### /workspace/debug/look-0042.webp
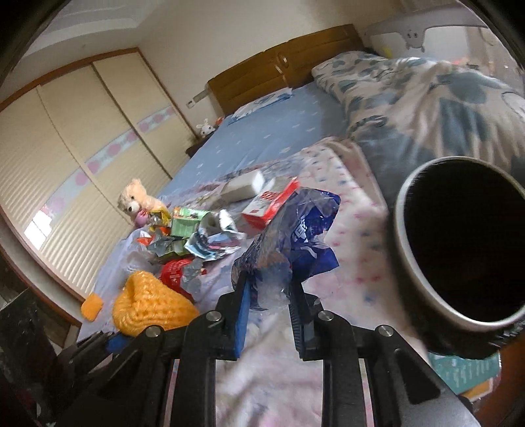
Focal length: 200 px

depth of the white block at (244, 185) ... 14 inches
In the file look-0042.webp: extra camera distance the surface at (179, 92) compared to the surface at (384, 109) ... 67 inches
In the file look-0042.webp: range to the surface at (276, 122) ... 41 inches
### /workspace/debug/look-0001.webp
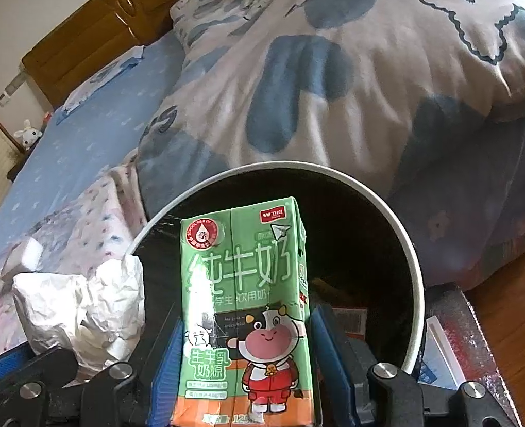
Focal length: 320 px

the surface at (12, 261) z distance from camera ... 14 inches
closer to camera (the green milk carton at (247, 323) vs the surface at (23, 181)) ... the green milk carton at (247, 323)
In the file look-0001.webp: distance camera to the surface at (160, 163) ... 13 inches
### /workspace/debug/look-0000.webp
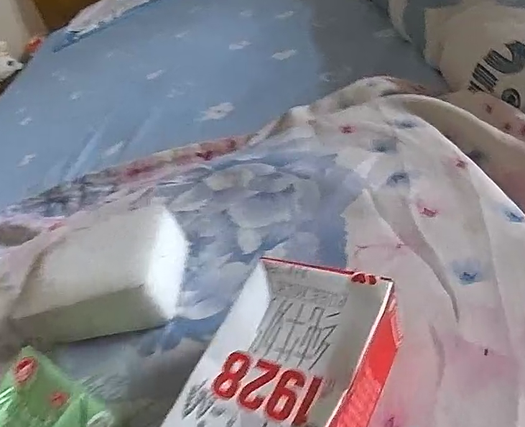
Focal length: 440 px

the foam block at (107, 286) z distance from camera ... 7 inches
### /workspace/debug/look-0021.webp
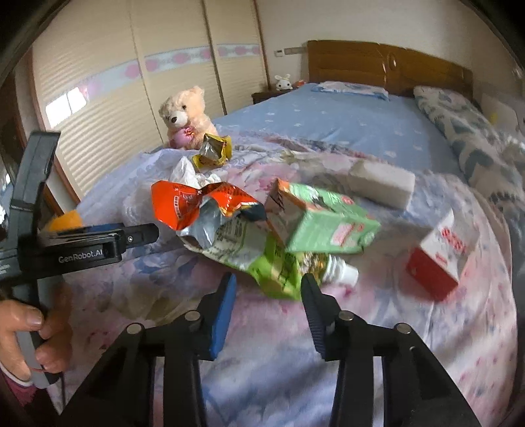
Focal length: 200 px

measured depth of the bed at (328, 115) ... 32 inches
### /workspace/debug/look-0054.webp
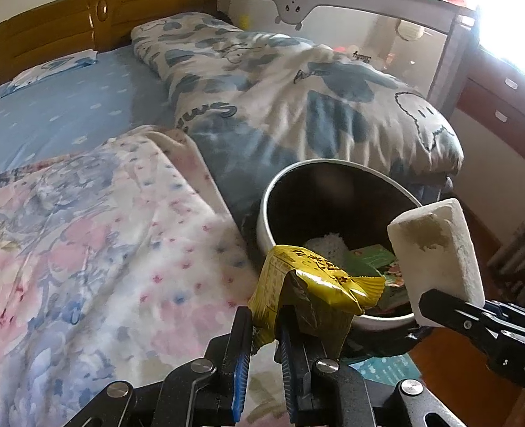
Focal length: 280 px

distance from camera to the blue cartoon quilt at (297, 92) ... 18 inches
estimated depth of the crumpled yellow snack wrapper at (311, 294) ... 4 inches
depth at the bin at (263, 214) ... 9 inches
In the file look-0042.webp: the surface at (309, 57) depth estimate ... 60 inches
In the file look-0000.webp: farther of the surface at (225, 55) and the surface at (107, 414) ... the surface at (225, 55)
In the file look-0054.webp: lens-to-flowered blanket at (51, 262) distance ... 8 inches
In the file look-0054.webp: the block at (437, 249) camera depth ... 5 inches
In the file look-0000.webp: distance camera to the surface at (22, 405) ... 5 inches
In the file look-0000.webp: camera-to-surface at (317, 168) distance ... 9 inches
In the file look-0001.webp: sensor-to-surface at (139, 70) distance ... 54 inches
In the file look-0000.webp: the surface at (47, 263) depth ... 8 inches
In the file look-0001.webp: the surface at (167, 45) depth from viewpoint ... 59 inches
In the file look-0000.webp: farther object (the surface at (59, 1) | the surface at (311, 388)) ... the surface at (59, 1)
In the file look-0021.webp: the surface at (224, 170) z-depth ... 13 inches
